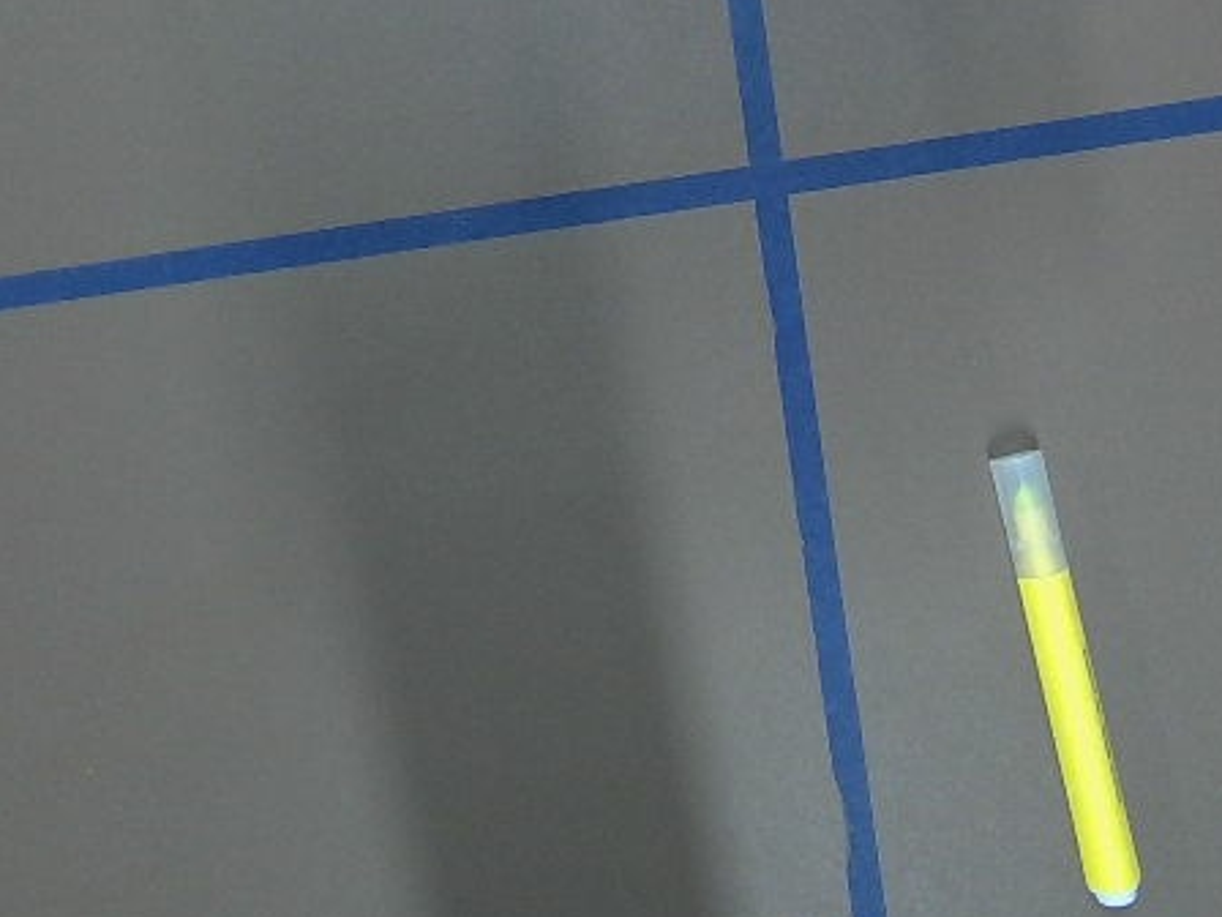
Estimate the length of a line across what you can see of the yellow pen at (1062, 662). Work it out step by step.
Physical size: about 13.5 cm
Endpoints: (1013, 453), (1120, 907)
Size in pixels = sqrt((1120 - 1013)^2 + (907 - 453)^2) = 466 px
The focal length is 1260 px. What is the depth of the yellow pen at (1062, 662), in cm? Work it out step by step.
Distance = focal length * physical size / size in pixels = 1260 * 13.5 / 466 = 36.5 cm
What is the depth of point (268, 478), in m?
0.384
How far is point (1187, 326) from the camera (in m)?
0.372
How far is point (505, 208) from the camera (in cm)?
37.9
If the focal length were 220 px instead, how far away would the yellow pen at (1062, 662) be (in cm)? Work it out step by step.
Distance = focal length * physical size / size in pixels = 220 * 13.5 / 466 = 6.4 cm
